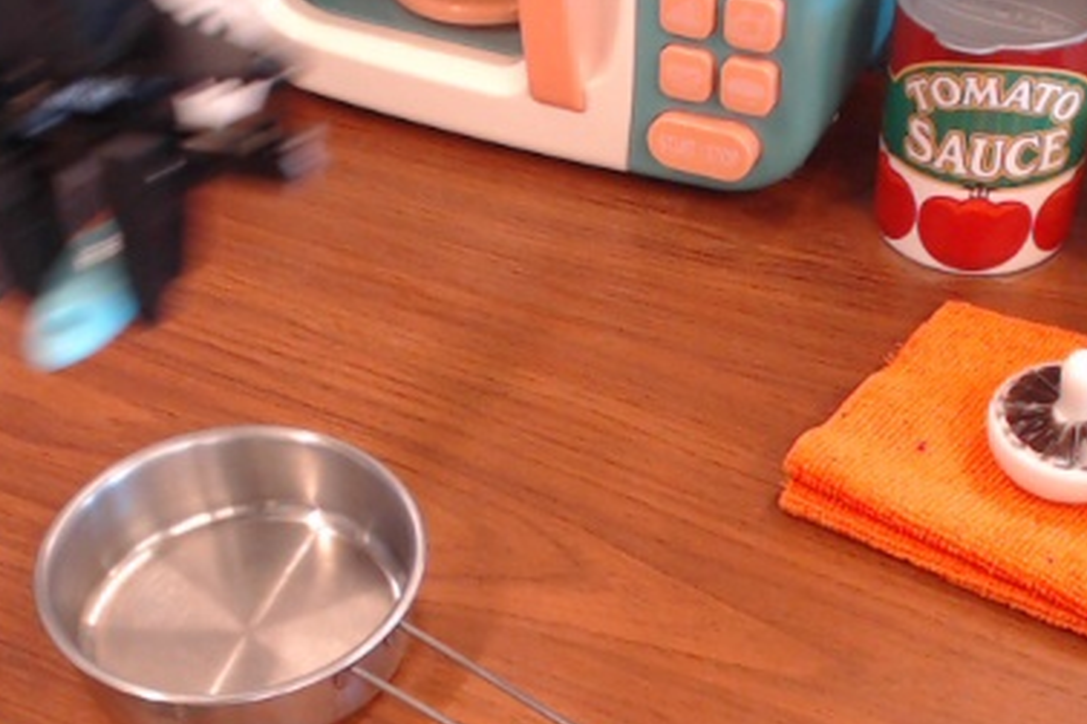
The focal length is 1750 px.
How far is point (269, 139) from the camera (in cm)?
37.6
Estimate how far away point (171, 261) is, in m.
0.391
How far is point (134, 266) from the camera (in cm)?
39.2
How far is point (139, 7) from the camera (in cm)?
37.3
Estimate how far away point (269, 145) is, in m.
0.375
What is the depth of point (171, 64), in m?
0.362
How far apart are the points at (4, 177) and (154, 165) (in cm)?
3.5
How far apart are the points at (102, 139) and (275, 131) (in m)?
0.039
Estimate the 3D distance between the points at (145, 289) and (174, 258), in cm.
1.2
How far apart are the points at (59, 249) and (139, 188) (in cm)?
4.8
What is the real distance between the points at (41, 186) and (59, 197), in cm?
1.1
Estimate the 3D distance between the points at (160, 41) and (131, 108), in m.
0.015
